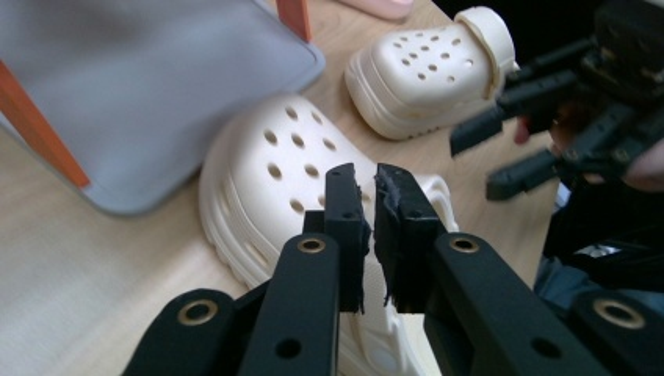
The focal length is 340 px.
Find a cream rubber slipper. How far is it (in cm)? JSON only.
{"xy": [425, 77], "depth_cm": 30.4}
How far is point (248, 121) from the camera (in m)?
0.20
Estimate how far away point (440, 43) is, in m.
0.33
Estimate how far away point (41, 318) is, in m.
0.17
